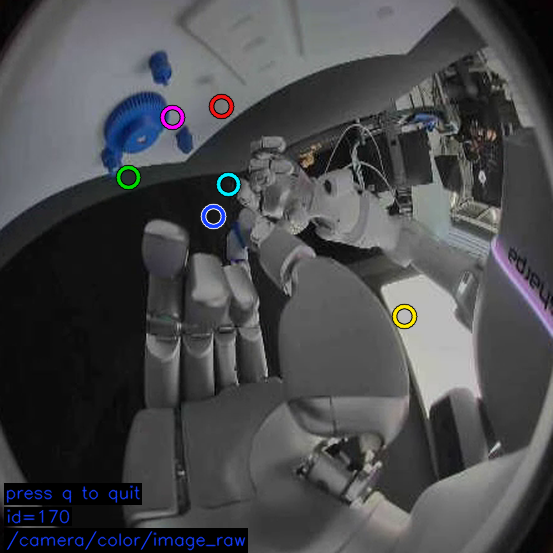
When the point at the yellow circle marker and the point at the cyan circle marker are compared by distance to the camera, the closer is the point at the cyan circle marker.
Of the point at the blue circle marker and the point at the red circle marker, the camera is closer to the point at the red circle marker.
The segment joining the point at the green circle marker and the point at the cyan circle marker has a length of 1258 mm.
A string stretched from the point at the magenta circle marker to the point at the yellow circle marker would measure 2563 mm.
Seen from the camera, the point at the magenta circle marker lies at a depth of 130 mm.
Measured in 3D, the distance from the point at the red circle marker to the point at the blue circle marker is 954 mm.
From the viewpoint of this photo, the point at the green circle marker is 168 mm away.
